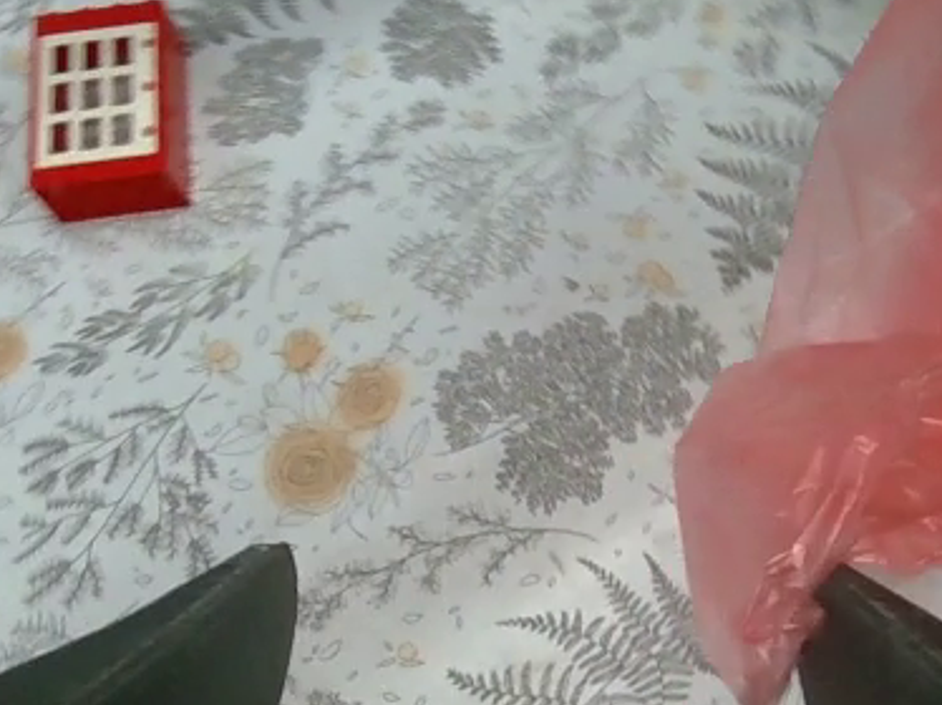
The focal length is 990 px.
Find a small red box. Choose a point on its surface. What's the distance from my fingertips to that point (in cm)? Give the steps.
Where the fingertips would meet: pixel (542, 571), depth ≈ 14.9 cm
Small red box: pixel (109, 114), depth ≈ 45.2 cm
Forward = object depth - fingertip depth = 45.2 - 14.9 = 30.3 cm
Right of the fingertips ≈ -20.3 cm
Down from the fingertips ≈ -17.4 cm
Distance = sqrt(forward^2 + right^2 + down^2) = sqrt(30.3^2 + (-20.3)^2 + (-17.4)^2) = 40.4 cm
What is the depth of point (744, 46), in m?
0.50
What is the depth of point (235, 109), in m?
0.49
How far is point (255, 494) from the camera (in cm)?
43.2
